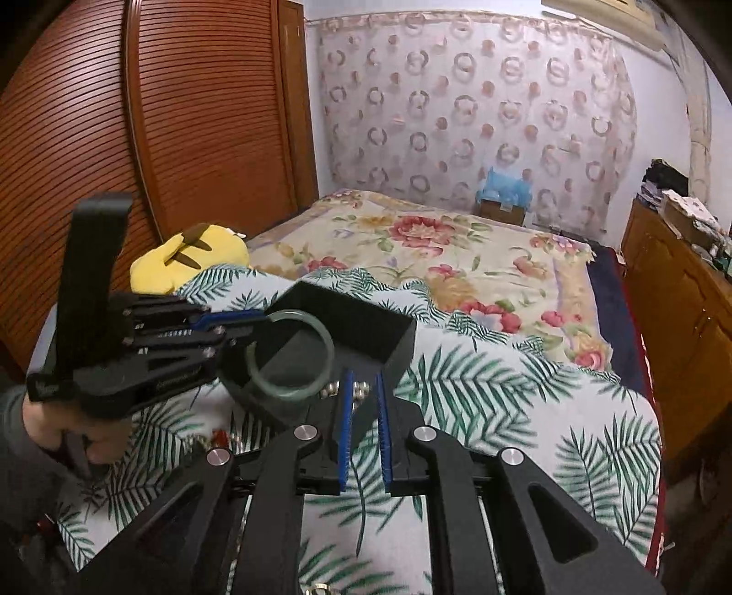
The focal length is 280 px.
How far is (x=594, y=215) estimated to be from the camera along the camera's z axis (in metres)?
1.353

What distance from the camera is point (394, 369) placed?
0.213 meters

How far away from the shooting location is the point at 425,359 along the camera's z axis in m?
0.264

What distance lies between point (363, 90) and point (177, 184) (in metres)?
1.570

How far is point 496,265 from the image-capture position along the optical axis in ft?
2.979

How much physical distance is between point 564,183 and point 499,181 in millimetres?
472

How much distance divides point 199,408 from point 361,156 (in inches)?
84.19

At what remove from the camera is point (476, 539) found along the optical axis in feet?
0.133

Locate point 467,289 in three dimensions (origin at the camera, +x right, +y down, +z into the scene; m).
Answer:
(0.303, -0.057, 0.789)

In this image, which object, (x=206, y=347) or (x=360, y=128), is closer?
(x=206, y=347)

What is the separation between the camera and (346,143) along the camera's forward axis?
6.305 ft

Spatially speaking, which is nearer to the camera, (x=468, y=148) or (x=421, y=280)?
(x=421, y=280)

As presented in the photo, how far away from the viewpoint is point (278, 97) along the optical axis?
96.2cm

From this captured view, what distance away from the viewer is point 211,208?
90.0cm

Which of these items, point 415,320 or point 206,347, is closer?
point 206,347

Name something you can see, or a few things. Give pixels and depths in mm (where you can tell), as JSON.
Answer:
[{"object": "box", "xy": [389, 347]}, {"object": "wooden wardrobe", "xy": [182, 114], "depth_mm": 628}, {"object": "bangle", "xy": [293, 354]}]

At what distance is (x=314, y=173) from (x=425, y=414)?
2.270m

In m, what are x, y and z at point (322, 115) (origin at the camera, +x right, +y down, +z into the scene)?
(-0.328, -1.523, 1.824)
